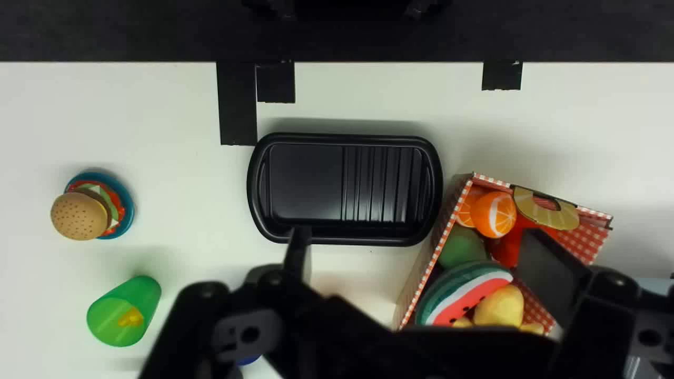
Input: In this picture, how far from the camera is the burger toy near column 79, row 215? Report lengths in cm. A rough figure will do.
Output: 49cm
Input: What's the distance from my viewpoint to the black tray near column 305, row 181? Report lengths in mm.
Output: 539mm
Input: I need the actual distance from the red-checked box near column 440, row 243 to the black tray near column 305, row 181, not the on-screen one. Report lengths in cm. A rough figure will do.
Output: 20cm
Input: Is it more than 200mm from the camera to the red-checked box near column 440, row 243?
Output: yes
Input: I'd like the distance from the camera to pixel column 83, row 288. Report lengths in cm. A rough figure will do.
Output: 59cm
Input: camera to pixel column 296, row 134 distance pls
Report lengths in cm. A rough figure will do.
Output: 50cm
